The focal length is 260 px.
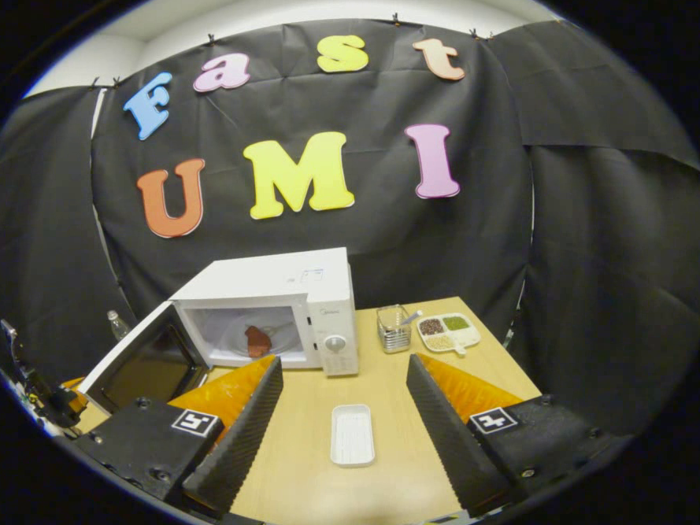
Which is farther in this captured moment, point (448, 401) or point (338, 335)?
point (338, 335)

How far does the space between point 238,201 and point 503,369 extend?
99.0 cm

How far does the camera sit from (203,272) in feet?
2.115

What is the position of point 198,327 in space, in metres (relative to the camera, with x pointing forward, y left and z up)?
(0.522, 0.375, -0.183)

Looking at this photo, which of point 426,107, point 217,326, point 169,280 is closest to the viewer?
point 217,326

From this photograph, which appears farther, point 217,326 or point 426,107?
point 426,107

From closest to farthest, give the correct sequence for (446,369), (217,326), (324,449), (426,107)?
(446,369) → (324,449) → (217,326) → (426,107)

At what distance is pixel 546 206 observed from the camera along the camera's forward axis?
2.489ft

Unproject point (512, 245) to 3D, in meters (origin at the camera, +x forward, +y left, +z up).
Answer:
(0.899, -0.687, 0.078)

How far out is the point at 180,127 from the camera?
648 mm

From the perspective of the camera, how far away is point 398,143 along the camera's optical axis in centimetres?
77.2

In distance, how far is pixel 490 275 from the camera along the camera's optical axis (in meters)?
0.942

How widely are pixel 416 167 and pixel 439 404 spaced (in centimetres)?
85.0

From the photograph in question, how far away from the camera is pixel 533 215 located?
2.796ft

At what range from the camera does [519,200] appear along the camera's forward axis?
2.718ft

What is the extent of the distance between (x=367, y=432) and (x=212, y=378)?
16.95 inches

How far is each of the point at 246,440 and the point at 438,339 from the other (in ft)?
2.116

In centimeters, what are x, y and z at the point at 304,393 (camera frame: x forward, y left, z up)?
(49.5, 10.1, -34.2)

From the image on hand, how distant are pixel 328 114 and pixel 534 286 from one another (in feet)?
3.835

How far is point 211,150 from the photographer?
2.331 ft

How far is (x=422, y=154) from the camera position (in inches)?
30.42

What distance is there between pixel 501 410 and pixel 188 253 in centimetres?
101.8

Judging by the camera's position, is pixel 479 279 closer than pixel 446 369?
No
